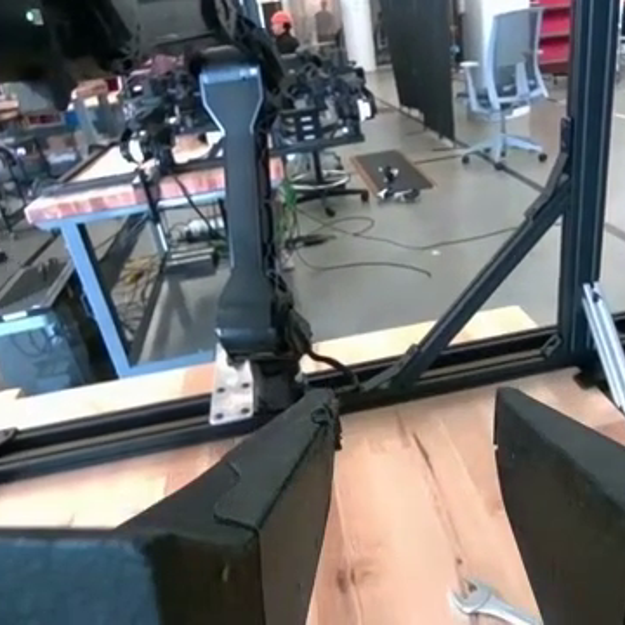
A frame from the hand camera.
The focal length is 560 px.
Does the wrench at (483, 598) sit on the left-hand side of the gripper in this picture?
No
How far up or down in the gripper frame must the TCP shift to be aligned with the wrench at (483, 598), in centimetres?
29.5 down
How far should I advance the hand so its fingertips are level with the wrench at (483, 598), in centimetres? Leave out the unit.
23.5
